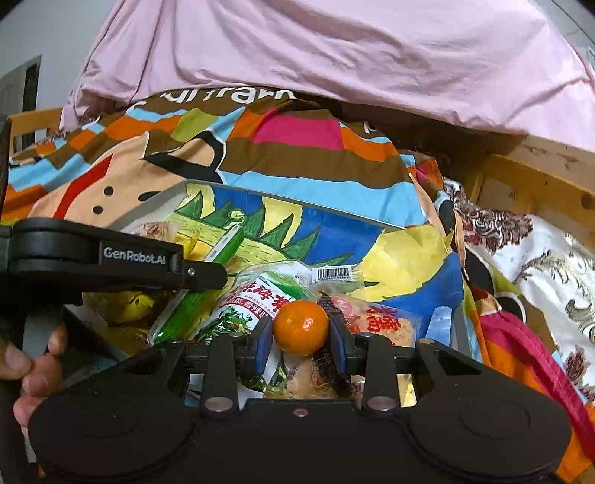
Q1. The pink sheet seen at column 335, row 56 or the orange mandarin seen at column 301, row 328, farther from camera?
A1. the pink sheet

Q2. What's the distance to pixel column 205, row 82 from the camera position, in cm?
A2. 49 centimeters

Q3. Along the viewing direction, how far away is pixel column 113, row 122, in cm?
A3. 38 centimeters

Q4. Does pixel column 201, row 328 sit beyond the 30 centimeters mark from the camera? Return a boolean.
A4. false

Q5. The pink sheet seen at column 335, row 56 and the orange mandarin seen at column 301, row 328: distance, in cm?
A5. 55 centimeters

